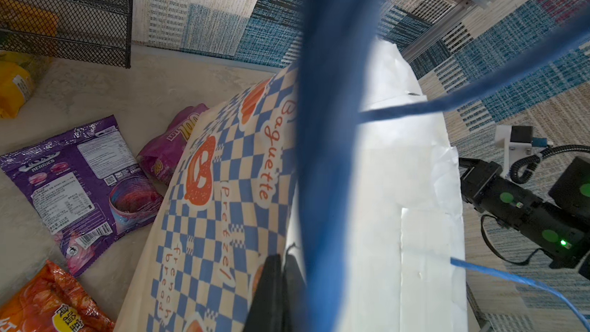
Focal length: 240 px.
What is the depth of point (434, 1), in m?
0.657
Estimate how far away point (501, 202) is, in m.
0.371
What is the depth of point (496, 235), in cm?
63.2
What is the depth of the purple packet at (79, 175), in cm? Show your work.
Actual size: about 16.3 cm
Endpoints: (53, 136), (120, 237)
Size in the image = sqrt((120 - 53)^2 + (237 - 136)^2) = 121 px
Depth = focal length * actual size / size in the image = 240 * 16.3 / 121 = 32.3 cm
